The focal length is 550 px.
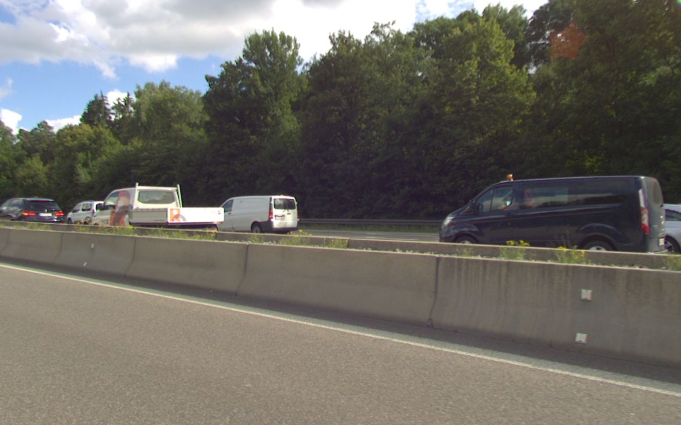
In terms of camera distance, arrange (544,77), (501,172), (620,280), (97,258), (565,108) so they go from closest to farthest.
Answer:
(620,280)
(97,258)
(565,108)
(501,172)
(544,77)

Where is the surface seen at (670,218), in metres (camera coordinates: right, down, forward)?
(6.31, 0.11, 10.68)

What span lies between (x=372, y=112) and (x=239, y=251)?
4086 cm

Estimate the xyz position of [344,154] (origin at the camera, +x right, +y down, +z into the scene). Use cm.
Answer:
(31, -476, 4637)

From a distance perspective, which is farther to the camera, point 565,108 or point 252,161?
point 252,161

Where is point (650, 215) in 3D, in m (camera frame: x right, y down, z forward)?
(5.99, 0.06, 10.80)

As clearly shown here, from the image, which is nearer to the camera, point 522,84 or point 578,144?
point 578,144

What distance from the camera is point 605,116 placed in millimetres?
32490

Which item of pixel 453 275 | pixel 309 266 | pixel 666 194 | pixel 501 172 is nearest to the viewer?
pixel 453 275

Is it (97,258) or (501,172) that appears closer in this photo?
(97,258)

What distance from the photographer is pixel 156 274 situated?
10292 mm

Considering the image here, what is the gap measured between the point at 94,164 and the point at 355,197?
47024mm

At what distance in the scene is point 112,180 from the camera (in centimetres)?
6555

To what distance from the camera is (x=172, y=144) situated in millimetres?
62543

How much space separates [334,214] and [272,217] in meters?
22.1

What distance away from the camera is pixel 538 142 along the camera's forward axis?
35.3 m

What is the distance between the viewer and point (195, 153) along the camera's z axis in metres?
57.0

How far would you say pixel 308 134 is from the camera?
4643 centimetres

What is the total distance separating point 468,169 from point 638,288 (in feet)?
115

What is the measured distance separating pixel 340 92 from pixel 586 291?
135ft

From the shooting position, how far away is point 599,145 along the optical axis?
3359 centimetres

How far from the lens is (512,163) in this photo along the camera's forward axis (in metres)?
38.2

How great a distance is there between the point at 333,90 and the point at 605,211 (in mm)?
36031
